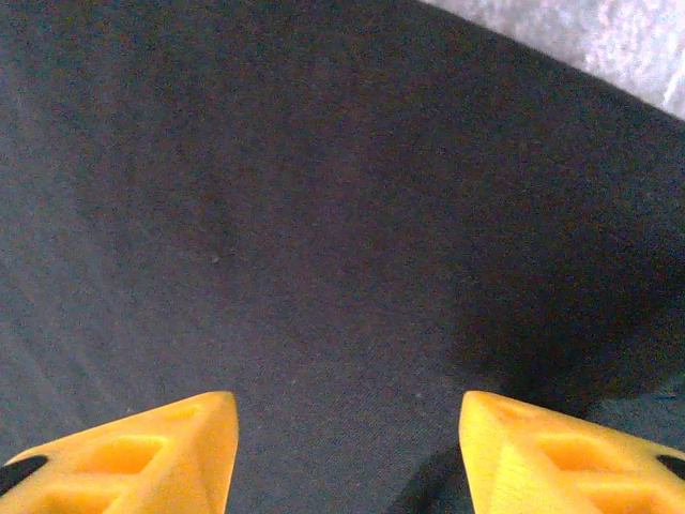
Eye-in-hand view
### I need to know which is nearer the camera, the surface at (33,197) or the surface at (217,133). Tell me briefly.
The closer one is the surface at (217,133).

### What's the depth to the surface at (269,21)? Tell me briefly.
Depth: 83 mm.

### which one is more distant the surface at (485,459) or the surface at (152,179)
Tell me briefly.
The surface at (152,179) is farther.

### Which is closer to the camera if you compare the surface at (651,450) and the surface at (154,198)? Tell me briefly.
The surface at (651,450) is nearer the lens.

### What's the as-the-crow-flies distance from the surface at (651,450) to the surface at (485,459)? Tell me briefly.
27 mm or so.

